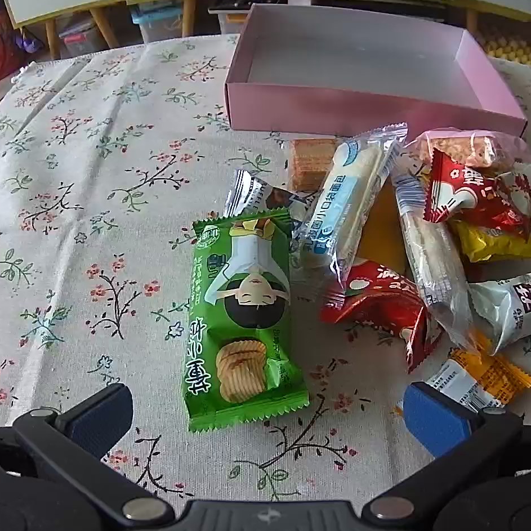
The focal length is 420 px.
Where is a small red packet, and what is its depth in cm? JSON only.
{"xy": [382, 298], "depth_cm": 20.8}
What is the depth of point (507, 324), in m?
0.205
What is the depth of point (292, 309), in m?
0.237
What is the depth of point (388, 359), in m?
0.220
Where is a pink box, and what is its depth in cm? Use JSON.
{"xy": [313, 70], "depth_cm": 38.9}
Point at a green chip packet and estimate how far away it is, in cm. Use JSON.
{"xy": [241, 374], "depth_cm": 18.5}
